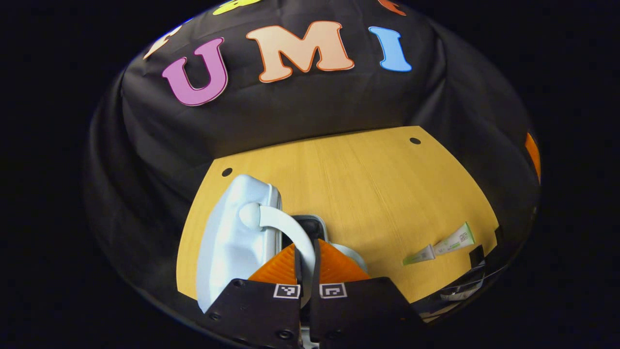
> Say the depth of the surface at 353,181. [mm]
455 mm from the camera.
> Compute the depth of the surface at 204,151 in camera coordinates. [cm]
The camera is 61.3 cm from the surface at 204,151.
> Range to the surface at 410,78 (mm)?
The camera is 412 mm from the surface at 410,78.
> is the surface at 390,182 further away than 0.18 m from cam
yes
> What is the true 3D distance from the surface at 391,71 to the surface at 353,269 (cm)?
Roughly 69.1 cm.
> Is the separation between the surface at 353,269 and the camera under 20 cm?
yes
